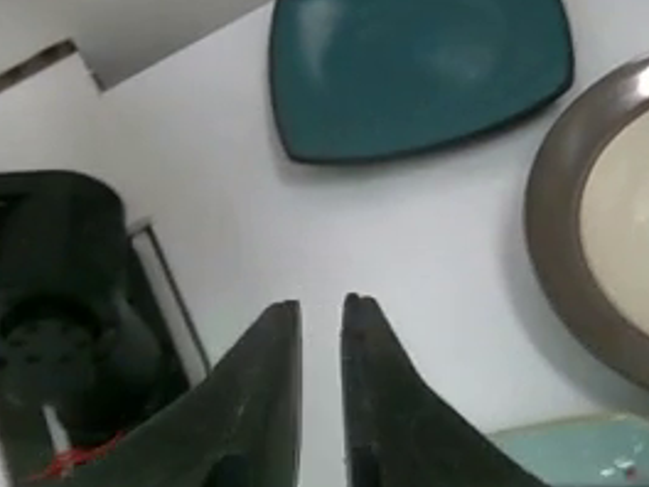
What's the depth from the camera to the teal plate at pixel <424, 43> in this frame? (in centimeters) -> 59.6 cm
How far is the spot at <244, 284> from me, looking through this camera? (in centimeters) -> 54.6 cm
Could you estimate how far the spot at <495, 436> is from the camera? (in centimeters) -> 9.1 cm
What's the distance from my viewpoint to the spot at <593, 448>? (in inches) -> 16.3 in
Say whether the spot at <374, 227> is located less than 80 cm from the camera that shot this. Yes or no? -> yes
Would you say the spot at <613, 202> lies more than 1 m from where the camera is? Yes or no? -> no
